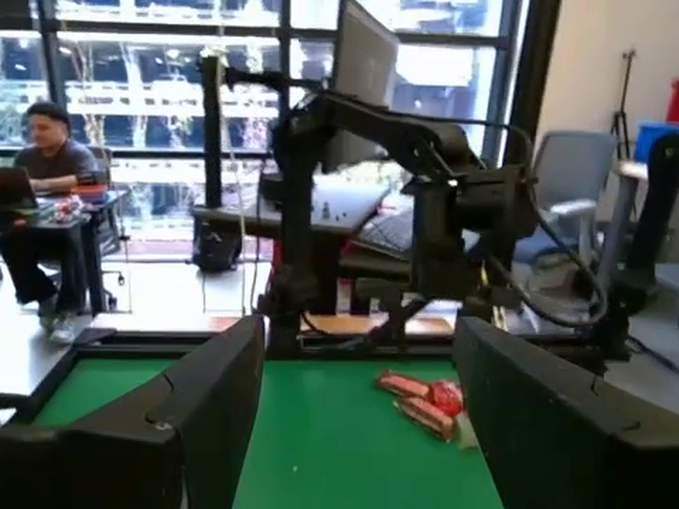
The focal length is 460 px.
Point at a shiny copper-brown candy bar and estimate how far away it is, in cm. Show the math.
Position in the image: (419, 410)
Edges: (401, 399), (451, 431)
Apparent size = √((451 - 401)² + (431 - 399)²) = 59 px
Physical size ≈ 8.5 cm
Depth = focal length · physical size / apparent size = 460 · 8.5 / 59 = 66.3 cm
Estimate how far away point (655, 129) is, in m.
2.166
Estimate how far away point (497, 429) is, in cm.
8.4
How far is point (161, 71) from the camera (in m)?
3.160
